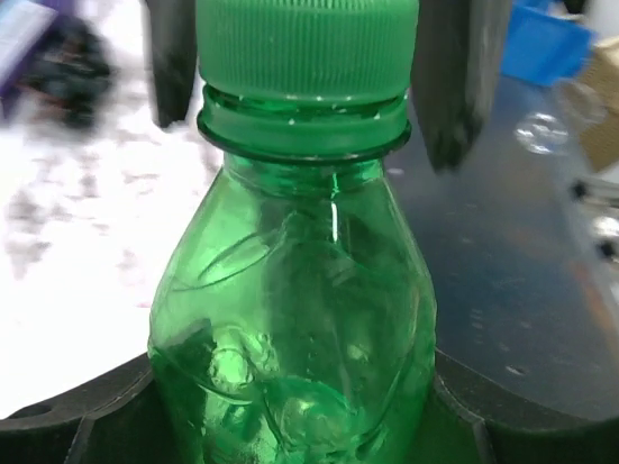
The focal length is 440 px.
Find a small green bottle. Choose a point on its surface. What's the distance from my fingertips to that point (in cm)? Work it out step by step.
Where the fingertips would meet: pixel (298, 328), depth ≈ 14.9 cm
Small green bottle: pixel (296, 309), depth ≈ 7.5 cm
Ahead = object depth - fingertip depth = 7.5 - 14.9 = -7.4 cm
Right of the fingertips ≈ 0.3 cm
Down from the fingertips ≈ -1.3 cm
Straight-line distance = √(ahead² + right² + down²) = √((-7.4)² + 0.3² + (-1.3)²) = 7.5 cm
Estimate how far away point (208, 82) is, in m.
0.07
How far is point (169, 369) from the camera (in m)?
0.08
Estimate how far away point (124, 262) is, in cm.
39.0
